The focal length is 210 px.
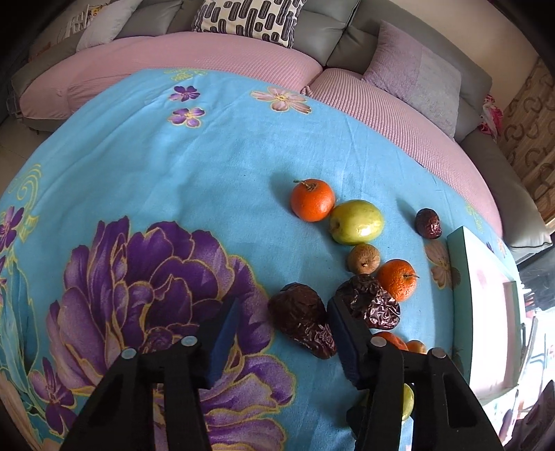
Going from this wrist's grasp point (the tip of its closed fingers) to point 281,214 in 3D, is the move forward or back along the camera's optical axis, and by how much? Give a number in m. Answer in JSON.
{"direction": "forward", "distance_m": 0.036}

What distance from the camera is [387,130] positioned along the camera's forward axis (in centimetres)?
34.3

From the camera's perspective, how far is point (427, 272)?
0.627 ft

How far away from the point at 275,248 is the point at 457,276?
220 mm

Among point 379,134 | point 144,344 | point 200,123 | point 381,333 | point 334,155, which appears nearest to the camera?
point 144,344

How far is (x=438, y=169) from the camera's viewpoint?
36.0 centimetres

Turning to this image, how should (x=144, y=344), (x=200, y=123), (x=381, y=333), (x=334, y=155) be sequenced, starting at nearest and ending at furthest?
(x=144, y=344)
(x=381, y=333)
(x=200, y=123)
(x=334, y=155)

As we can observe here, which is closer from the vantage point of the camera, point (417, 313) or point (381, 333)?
point (381, 333)

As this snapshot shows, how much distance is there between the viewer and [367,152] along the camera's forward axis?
25.0cm

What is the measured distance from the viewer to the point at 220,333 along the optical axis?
0.080 m

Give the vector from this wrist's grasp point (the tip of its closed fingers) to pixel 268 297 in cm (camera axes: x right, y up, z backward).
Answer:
(-0.8, 0.1, -0.3)

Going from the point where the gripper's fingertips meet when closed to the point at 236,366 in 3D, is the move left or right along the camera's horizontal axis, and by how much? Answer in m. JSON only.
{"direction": "left", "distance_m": 0.026}

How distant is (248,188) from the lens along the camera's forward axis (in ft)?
0.552

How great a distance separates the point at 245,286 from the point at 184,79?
30.9 cm

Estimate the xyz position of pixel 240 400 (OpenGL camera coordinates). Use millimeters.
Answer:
(-24, -92, -99)

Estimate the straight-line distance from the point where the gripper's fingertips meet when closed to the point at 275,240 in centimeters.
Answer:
4.5

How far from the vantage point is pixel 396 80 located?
455 mm

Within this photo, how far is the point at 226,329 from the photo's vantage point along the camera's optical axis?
8.7 cm

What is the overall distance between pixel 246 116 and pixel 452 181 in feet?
1.539

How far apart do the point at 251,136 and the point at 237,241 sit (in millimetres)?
121

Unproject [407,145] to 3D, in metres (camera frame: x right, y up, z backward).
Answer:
(0.259, 0.203, -0.346)

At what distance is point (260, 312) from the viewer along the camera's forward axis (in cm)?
12.8

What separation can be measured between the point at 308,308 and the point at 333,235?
0.076 meters

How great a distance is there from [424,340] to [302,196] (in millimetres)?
172

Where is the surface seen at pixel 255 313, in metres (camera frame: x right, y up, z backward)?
(-0.016, -0.043, -0.126)

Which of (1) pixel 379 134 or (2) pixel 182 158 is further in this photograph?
(1) pixel 379 134
